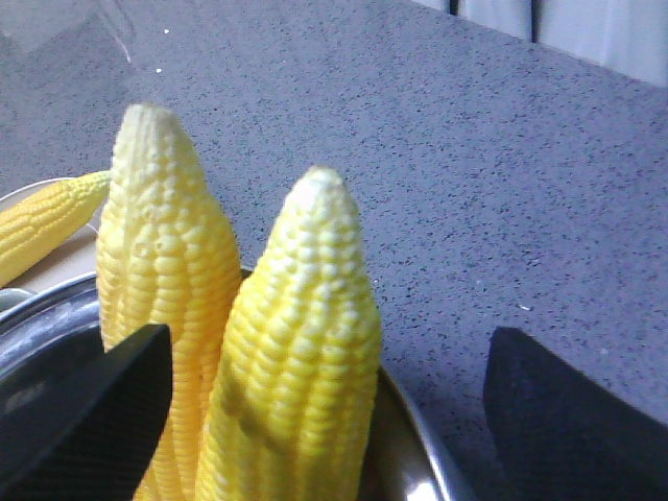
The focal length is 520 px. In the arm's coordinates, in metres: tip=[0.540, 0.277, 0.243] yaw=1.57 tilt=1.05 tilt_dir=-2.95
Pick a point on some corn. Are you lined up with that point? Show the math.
Corn: at (286, 425)
Where the gripper would land if lowered vertically: (335, 364)
Offset right in the image ≈ -0.014 m
Offset up in the image ≈ -0.010 m
Image right, in the arm's axes = (cos(yaw), sin(yaw)) = (cos(1.57), sin(1.57)) = (0.001, 1.000)
Image up, in the arm's axes = (-sin(yaw), cos(yaw)) = (-1.000, 0.001)
Move = offset right · image right + offset up · image up = -0.014 · (0.001, 1.000) + (-0.010) · (-1.000, 0.001) = (0.010, -0.014) m
Goal = tip + move = (0.540, 0.277) + (0.010, -0.014) = (0.550, 0.263) m
Distance to move = √(0.010² + (-0.014)²) = 0.017 m
Lined up (within 0.02 m)? 0.017 < 0.02, so yes
